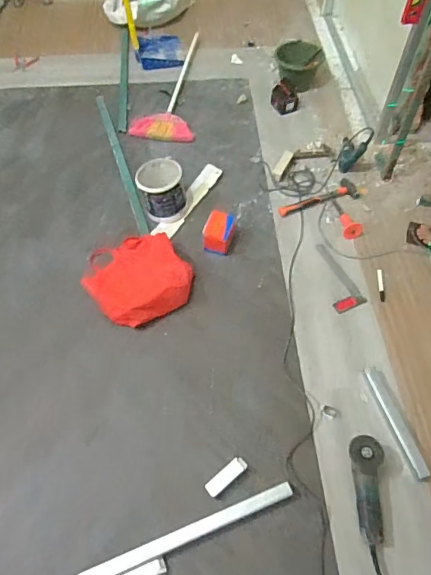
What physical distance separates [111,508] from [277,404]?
0.578 m

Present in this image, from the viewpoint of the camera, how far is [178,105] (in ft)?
7.208

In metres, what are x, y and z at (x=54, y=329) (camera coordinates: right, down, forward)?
(-0.552, 0.143, 1.549)

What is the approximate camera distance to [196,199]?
6.015ft

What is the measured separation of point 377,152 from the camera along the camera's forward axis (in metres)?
2.023

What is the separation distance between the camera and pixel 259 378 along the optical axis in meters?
1.493

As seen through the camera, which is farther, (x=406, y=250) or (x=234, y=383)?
(x=406, y=250)

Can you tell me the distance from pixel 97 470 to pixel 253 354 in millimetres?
603

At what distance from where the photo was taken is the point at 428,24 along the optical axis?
1.628 metres

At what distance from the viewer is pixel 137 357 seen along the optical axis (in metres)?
1.513

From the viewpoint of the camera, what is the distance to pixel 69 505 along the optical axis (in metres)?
1.310

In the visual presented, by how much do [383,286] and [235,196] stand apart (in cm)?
68.4

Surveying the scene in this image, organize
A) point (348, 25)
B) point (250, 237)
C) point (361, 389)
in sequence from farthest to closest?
point (348, 25) → point (250, 237) → point (361, 389)

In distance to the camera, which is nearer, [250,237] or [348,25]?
[250,237]

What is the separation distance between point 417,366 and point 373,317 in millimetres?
206

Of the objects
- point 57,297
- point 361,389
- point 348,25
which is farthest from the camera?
point 348,25

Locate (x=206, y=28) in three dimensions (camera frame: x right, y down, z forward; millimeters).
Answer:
(-50, -1484, 2572)

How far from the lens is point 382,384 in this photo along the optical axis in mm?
1449

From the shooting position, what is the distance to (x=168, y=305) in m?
1.584

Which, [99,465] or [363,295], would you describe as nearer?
[99,465]

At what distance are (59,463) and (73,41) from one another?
6.782 feet

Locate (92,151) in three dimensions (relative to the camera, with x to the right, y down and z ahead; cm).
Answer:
(-54.7, -60.5, 200.5)

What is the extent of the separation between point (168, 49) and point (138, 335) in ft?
5.392
